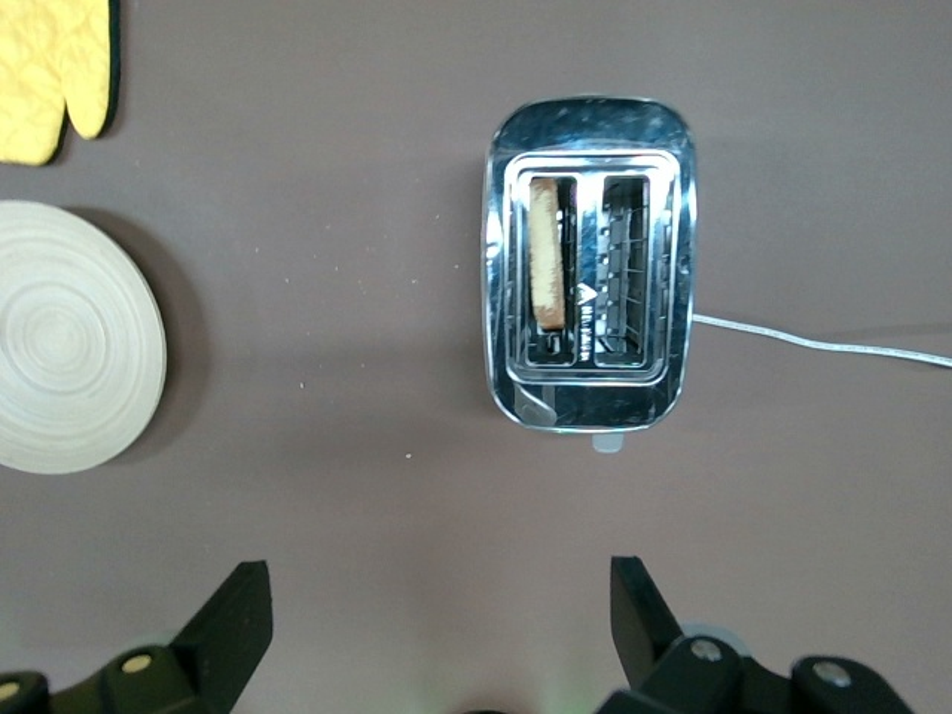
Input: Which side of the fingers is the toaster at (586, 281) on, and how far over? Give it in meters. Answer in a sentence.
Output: To line the gripper up with the toaster at (586, 281), it needs to move 0.093 m to the right.
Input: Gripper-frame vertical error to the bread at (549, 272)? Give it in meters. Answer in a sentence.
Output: The up/down move of the end effector in its own frame that lines it up with the bread at (549, 272) is 0.091 m up.
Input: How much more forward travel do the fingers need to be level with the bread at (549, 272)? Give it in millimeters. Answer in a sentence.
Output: The along-axis distance from the fingertips to the bread at (549, 272) works out to 245 mm.
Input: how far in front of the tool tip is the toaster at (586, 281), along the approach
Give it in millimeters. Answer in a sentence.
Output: For the fingertips to be even with the toaster at (586, 281), the arm must advance 273 mm.
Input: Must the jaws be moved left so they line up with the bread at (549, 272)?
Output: No.
